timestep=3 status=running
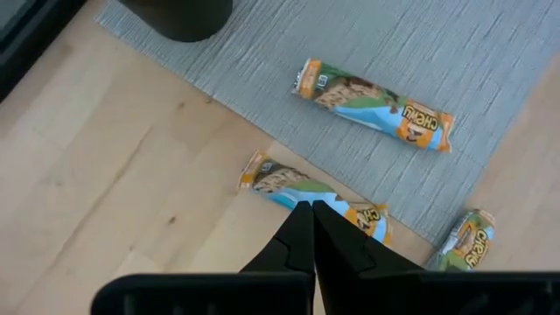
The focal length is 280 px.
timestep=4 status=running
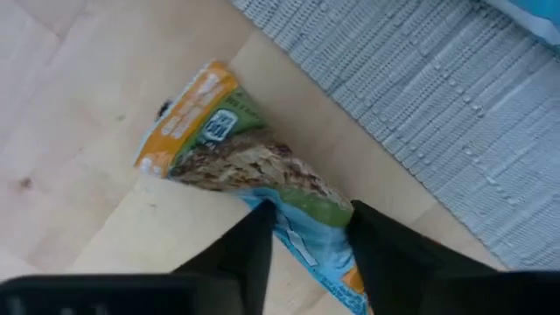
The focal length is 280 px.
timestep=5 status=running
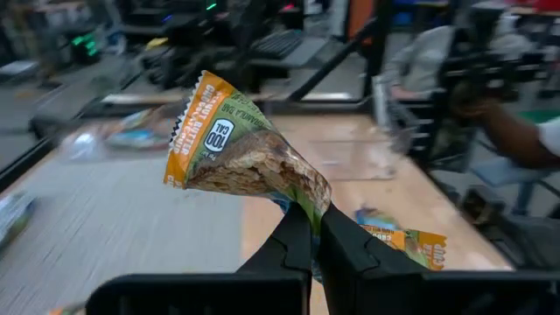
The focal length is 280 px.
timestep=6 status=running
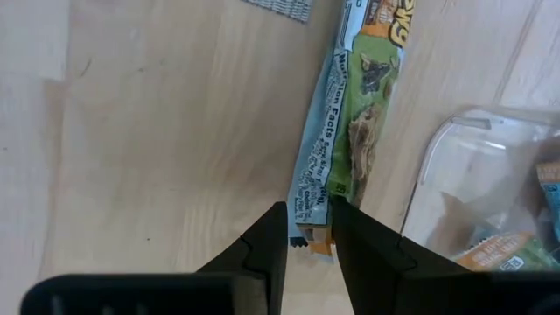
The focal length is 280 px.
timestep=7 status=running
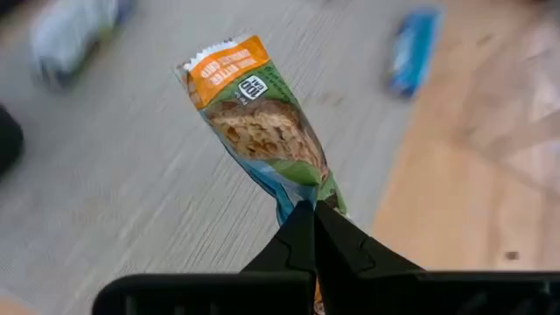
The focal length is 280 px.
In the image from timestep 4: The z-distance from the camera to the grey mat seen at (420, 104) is 9.6 cm.
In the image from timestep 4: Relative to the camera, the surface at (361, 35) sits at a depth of 8.9 cm.
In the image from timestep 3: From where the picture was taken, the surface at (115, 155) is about 23.4 cm away.
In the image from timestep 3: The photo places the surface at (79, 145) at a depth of 23.2 cm.
